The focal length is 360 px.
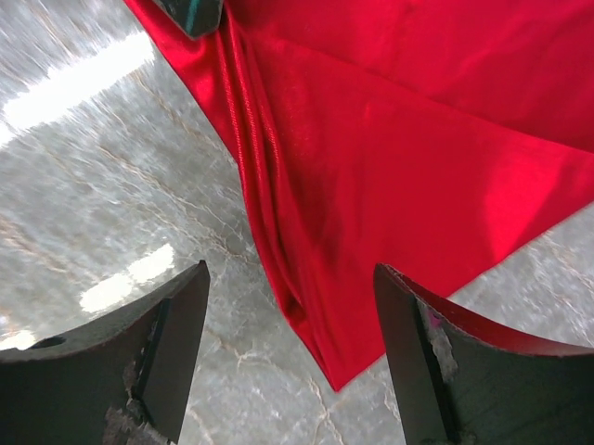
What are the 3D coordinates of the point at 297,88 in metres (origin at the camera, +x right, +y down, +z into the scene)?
(0.001, -0.065, 0.175)

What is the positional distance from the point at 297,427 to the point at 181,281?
0.514 ft

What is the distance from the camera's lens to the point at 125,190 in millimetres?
174

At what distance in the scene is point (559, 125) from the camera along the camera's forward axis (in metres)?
0.206

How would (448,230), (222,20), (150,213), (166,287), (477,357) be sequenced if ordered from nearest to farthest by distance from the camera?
(477,357) → (166,287) → (222,20) → (150,213) → (448,230)

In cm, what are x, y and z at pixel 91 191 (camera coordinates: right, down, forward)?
(-9.7, -1.5, 17.1)

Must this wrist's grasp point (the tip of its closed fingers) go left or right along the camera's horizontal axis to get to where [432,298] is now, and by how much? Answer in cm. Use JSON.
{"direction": "right", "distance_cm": 4.2}

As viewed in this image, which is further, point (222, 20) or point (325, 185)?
point (325, 185)

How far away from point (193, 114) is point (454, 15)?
139 mm

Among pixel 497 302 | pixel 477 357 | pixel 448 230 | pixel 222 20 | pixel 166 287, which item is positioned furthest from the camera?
pixel 497 302

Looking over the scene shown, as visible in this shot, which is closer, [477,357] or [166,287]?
[477,357]

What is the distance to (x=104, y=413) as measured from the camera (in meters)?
0.068

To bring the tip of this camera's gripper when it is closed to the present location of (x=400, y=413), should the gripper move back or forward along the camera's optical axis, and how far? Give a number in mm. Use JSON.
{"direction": "back", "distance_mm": 32}

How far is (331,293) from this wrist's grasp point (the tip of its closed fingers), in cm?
6.3

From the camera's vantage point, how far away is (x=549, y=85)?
19.9 cm

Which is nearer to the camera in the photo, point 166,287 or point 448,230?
point 166,287

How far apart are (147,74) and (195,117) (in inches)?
1.08

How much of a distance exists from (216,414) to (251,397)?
23 mm

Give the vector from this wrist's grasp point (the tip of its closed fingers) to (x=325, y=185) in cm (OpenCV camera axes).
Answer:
(1.8, -4.0, 4.0)

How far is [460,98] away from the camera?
7.55 inches

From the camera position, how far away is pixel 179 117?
170 mm

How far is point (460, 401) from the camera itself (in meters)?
0.074

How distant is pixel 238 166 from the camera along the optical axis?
0.177 m

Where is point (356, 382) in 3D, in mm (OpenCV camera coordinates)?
(39, 100, 228)

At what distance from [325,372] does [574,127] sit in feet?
0.674

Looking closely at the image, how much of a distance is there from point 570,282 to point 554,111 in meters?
0.114

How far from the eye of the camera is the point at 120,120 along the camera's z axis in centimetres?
16.6
